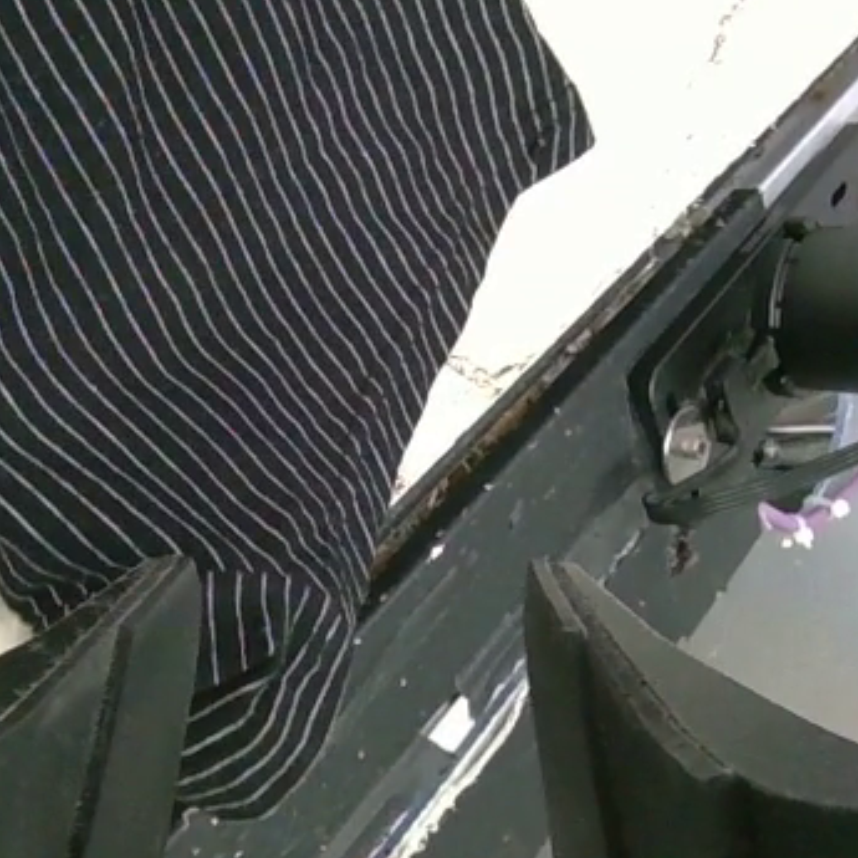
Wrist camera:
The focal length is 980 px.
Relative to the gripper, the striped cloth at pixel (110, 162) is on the left.
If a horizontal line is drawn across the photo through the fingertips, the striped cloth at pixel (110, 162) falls above it.
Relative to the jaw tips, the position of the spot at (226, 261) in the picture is higher.
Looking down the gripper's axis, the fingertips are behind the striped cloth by 7.7 cm.
